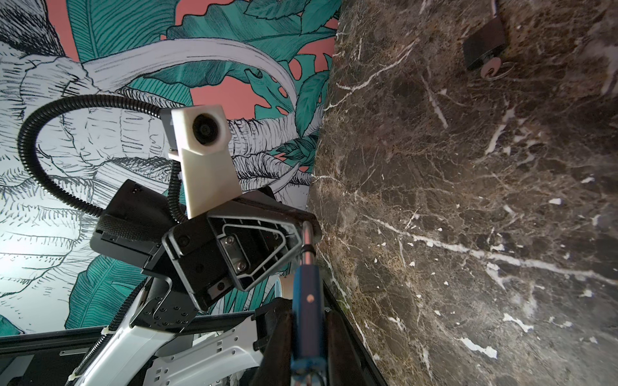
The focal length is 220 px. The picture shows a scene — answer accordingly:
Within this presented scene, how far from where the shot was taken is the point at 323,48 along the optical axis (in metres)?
0.577

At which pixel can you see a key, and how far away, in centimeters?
(491,70), 20.2 centimeters

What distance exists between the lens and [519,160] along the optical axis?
0.598ft

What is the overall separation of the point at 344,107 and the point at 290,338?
456mm

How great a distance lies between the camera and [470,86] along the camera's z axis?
224 mm

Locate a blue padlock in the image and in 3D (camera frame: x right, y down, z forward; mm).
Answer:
(307, 290), at (0, 35, 90)

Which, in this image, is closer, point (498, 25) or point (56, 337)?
point (498, 25)

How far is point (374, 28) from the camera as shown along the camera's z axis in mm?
384

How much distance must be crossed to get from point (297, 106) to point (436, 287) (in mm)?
515

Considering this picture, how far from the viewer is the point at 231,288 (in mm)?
181

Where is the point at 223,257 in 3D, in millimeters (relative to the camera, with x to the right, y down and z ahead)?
(-64, 42, 168)

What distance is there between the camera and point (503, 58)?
19.9cm

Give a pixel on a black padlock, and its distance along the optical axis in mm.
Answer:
(483, 46), 205 mm

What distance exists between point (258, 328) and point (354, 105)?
0.422 m

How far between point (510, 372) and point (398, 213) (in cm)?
17.4

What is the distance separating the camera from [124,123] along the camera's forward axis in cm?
47.6

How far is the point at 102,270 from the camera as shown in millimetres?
552

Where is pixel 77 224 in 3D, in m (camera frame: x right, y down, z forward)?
(-0.534, 0.052, 0.503)

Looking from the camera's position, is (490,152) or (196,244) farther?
(490,152)

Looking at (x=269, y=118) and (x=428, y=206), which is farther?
(x=269, y=118)
